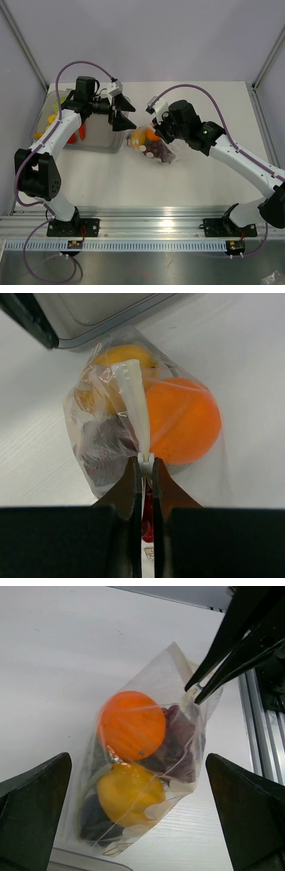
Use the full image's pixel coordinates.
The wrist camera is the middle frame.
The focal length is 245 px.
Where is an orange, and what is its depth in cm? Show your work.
Pixel: (184, 421)
Opposite edges: (181, 378), (188, 463)
Apparent size = sqrt((188 - 181)^2 + (463 - 378)^2) = 85 px
Real size: about 6.8 cm
Distance = focal length * real size / apparent size = 245 * 6.8 / 85 = 19.6 cm
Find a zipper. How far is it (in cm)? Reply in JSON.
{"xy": [135, 400], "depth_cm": 12.5}
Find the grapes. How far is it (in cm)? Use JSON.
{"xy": [104, 449], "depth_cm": 18.3}
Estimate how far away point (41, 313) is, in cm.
10.3
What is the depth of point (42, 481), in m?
0.352
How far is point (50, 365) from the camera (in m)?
0.368
